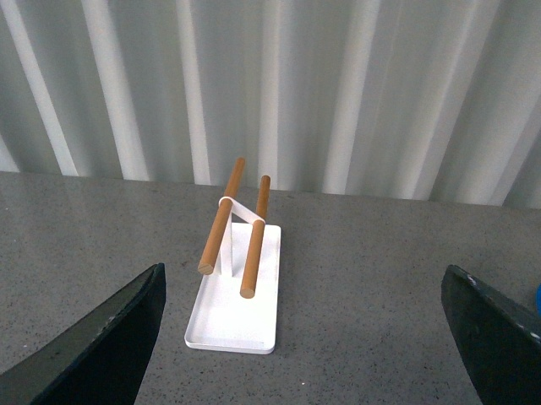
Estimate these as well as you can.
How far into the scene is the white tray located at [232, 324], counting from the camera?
41.6 cm
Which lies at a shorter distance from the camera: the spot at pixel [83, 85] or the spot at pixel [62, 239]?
the spot at pixel [62, 239]
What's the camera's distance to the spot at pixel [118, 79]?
60.8 cm
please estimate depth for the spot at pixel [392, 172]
70.5 cm
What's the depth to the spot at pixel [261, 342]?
39.5 cm
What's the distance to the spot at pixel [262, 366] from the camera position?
37.0 cm
